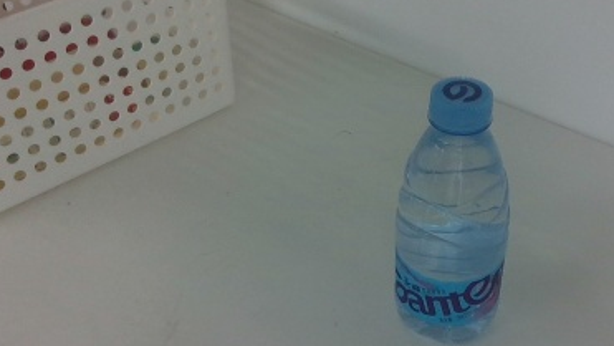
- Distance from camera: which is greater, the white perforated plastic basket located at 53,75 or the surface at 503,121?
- the surface at 503,121
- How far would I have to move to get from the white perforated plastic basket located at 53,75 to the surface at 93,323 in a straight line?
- 0.167 metres
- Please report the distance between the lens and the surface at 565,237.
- 0.517 metres
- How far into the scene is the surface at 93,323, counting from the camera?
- 0.491 metres
